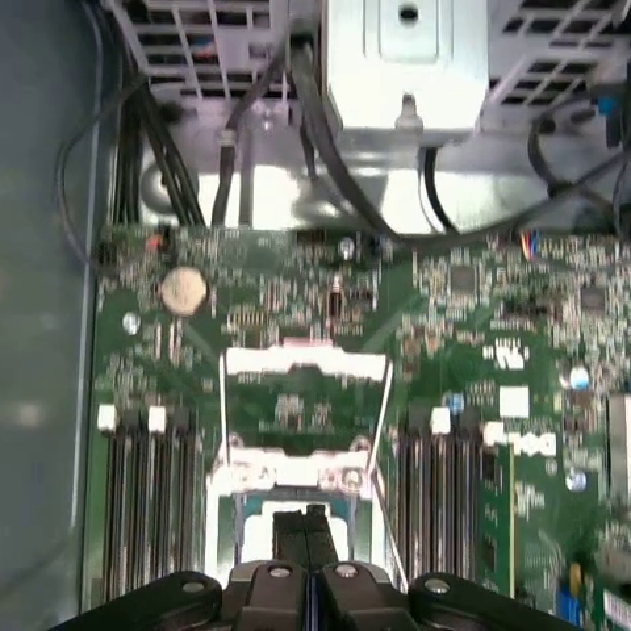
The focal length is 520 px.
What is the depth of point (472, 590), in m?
0.10
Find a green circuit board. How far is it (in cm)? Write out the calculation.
Position in the image: (272, 364)
Opposite edges: (94, 417), (609, 421)
Span in the image = √((609 − 94)² + (421 − 417)²) = 515 px
True span ≈ 21.9 cm
Distance from the camera = focal length × true span ÷ span in the image = 520 × 21.9 ÷ 515 = 22.1 cm
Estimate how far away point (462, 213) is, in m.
0.25
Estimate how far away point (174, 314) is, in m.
0.23
